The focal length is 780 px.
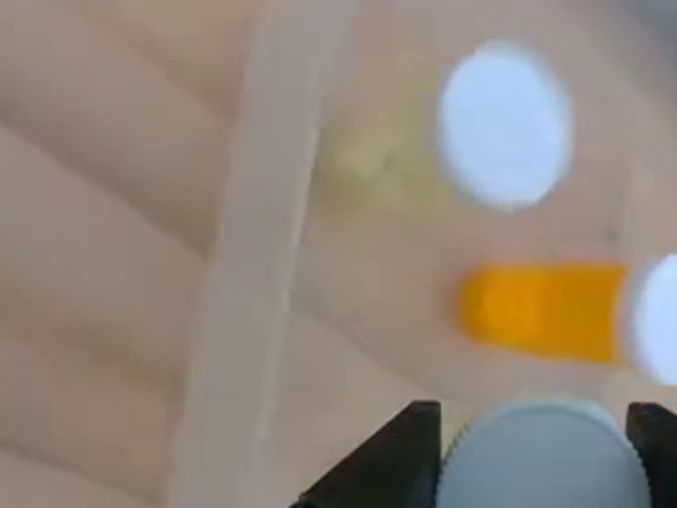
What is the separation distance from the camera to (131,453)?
6.71 inches

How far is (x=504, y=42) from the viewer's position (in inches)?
8.36

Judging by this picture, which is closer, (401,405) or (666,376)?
(666,376)

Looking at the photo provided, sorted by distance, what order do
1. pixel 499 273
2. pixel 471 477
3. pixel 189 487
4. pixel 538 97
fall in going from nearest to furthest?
pixel 471 477
pixel 538 97
pixel 189 487
pixel 499 273

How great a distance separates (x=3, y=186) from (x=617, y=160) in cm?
16.3

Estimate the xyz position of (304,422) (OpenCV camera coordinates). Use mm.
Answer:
(-7, 40, 186)

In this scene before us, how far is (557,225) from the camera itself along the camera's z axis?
0.719 feet

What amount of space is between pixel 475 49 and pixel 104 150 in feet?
0.32

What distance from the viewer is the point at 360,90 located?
194 mm

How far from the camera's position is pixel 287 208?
0.610ft

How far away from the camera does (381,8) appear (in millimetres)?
197

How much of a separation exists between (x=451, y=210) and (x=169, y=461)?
92 mm

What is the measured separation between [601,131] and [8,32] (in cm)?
15.4

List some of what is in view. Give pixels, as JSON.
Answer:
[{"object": "clear bin", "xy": [246, 273]}]

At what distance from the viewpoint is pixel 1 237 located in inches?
6.38

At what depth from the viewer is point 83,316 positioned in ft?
0.55

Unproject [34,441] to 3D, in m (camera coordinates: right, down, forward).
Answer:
(-0.059, 0.037, 0.163)

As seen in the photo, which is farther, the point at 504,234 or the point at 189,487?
the point at 504,234
